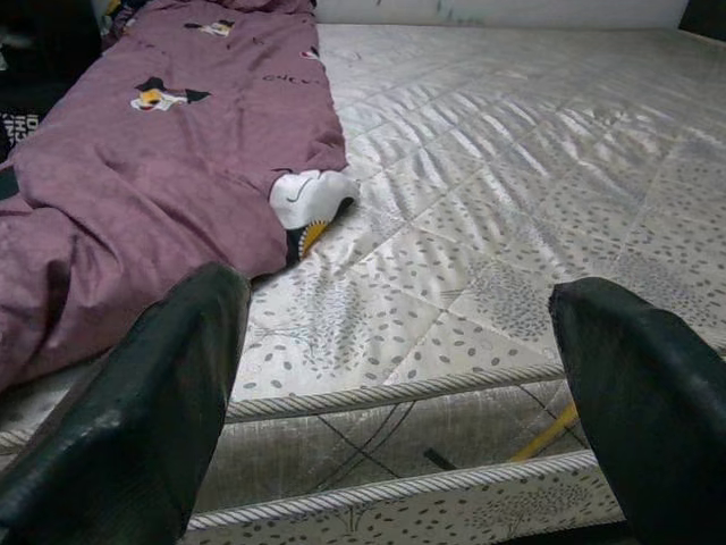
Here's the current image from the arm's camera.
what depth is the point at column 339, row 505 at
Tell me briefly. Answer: Around 0.313 m.
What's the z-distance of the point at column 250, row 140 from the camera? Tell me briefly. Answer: Somewhere near 0.599 m.
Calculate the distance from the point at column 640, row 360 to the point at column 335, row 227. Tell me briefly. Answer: Roughly 0.417 m in a straight line.
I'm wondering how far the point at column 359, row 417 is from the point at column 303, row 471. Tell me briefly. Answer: Somewhere around 0.051 m.
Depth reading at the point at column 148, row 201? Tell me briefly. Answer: I'd estimate 0.350 m.
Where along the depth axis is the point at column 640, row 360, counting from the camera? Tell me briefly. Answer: It's roughly 0.071 m from the lens.
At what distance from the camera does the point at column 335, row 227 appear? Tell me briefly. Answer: Looks like 0.478 m.
